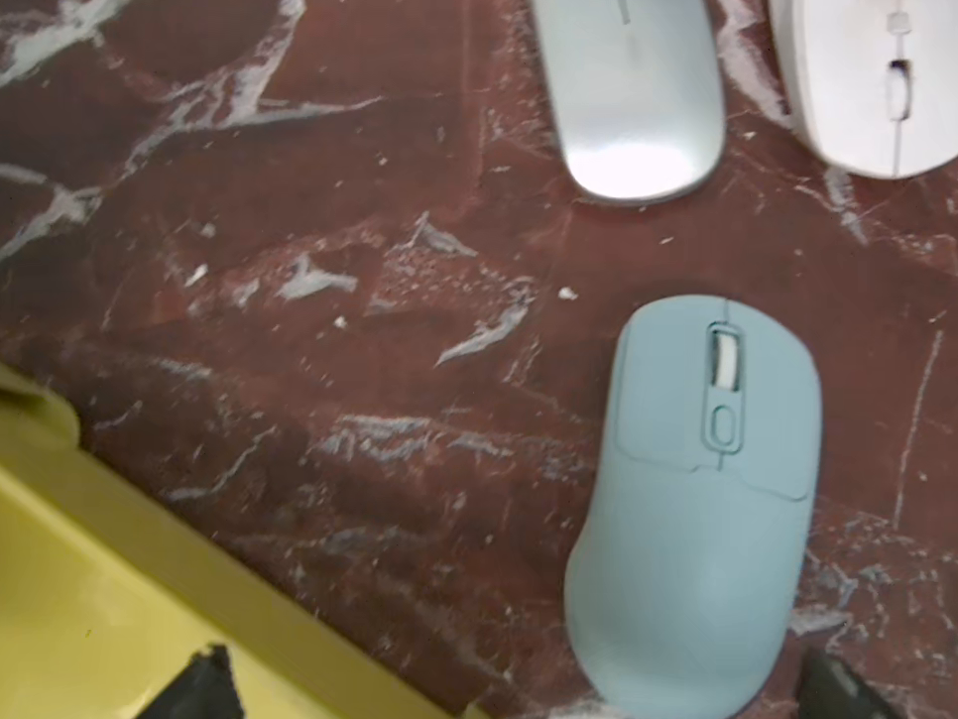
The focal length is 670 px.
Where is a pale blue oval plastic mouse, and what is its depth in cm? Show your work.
Location: (687, 557)
Endpoints: (594, 491), (805, 539)
Apparent size = sqrt((805 - 594)**2 + (539 - 491)**2) = 216 px
Physical size ~ 5.4 cm
Depth = focal length * physical size / apparent size = 670 * 5.4 / 216 = 16.8 cm
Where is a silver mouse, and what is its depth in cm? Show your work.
Location: (628, 50)
Endpoints: (544, 66), (712, 33)
Apparent size = sqrt((712 - 544)**2 + (66 - 33)**2) = 171 px
Physical size ~ 5.6 cm
Depth = focal length * physical size / apparent size = 670 * 5.6 / 171 = 21.9 cm
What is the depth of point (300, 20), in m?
0.251
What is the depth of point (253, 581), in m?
0.191
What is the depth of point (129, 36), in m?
0.251
